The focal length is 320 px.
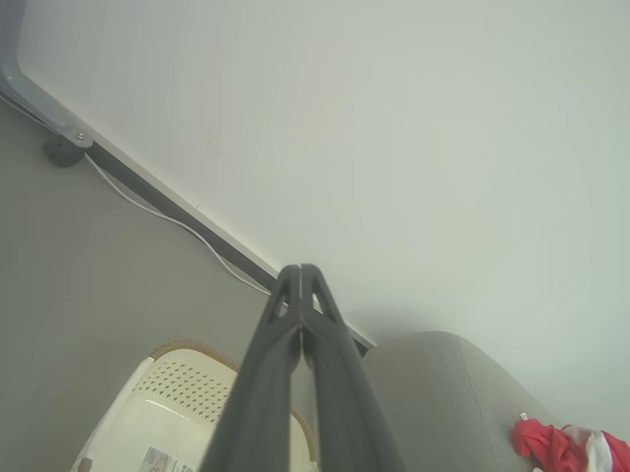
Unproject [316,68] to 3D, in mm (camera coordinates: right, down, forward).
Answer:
(2, -259, 488)

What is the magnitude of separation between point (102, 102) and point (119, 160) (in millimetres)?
111

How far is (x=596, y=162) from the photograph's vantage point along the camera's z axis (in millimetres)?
529

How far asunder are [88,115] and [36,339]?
404mm

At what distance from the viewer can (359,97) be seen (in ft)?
1.67

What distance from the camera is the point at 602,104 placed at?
0.47 meters

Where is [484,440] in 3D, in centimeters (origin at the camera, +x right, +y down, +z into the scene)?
(25.6, 31.1, 49.0)

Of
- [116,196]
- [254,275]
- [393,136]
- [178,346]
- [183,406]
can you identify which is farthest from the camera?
[254,275]

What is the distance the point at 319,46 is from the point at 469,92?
23.9 cm

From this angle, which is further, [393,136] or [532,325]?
[532,325]

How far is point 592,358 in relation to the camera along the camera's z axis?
0.84m

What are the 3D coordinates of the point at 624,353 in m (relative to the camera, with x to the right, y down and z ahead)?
(0.787, 0.300, 0.809)

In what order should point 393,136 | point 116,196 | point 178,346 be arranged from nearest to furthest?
1. point 178,346
2. point 393,136
3. point 116,196

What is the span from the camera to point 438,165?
0.57m

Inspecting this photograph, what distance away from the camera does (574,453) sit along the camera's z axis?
0.45 m

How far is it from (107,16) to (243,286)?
1.851ft

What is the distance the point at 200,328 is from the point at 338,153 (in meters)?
0.42

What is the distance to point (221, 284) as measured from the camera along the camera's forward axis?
0.71 m

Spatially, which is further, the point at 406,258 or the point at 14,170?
the point at 406,258

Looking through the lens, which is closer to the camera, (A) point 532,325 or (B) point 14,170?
(B) point 14,170

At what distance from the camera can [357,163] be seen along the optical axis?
0.58 metres

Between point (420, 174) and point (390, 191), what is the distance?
6.2 centimetres

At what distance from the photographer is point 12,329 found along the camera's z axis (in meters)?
0.40
